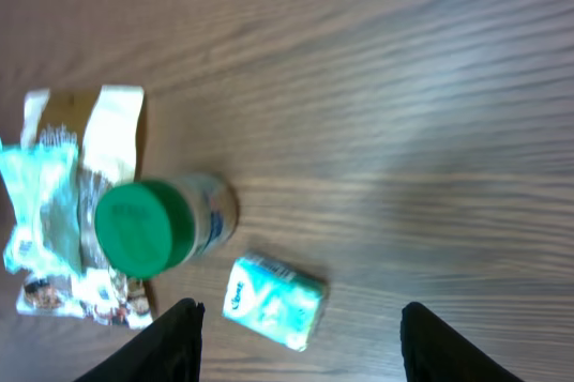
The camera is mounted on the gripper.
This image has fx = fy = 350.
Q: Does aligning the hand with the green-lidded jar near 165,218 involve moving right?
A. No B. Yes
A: A
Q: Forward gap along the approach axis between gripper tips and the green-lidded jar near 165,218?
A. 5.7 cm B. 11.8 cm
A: B
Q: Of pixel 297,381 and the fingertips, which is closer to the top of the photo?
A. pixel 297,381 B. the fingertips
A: B
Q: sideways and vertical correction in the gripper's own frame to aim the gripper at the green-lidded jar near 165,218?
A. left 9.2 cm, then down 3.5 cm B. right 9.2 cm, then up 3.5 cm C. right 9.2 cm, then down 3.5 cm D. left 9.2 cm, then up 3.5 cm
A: A
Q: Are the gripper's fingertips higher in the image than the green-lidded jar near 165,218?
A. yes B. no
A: B
